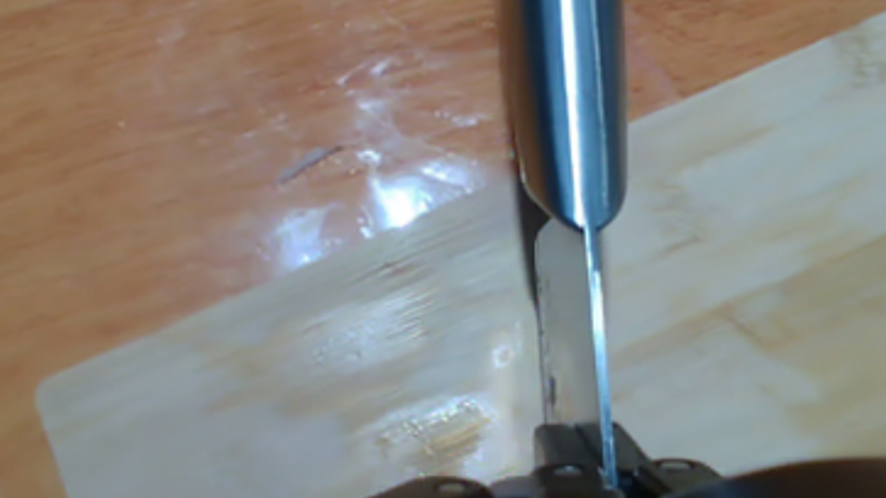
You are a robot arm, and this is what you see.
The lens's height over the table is 12.2 inches.
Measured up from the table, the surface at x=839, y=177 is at 0.6 inches.
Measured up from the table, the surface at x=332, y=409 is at 0.6 inches.
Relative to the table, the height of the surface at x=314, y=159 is 0.0 inches.
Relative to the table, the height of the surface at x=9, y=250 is 0.0 inches.
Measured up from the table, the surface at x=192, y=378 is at 0.6 inches.
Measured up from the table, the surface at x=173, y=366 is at 0.6 inches.
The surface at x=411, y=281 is 0.6 inches above the table.
